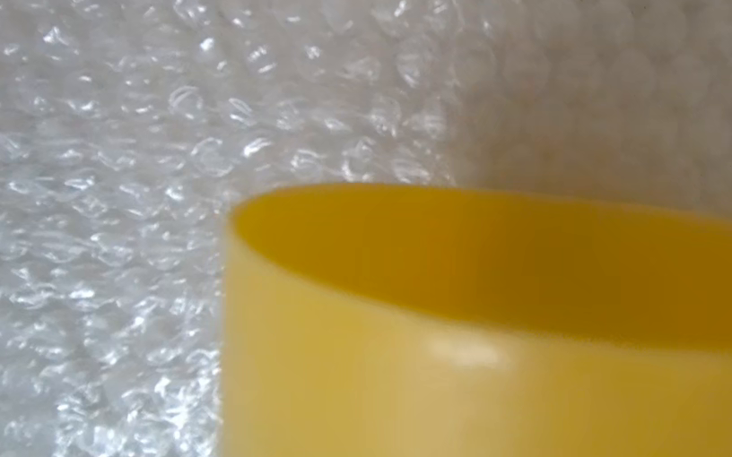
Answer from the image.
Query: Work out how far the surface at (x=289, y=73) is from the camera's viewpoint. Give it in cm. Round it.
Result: Depth: 13 cm.
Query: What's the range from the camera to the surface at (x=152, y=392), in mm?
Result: The camera is 148 mm from the surface at (x=152, y=392).
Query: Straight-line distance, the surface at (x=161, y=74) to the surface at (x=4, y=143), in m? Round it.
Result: roughly 0.04 m
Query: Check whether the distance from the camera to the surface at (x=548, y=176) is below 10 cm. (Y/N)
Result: N.
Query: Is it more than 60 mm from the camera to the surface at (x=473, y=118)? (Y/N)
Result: Y.
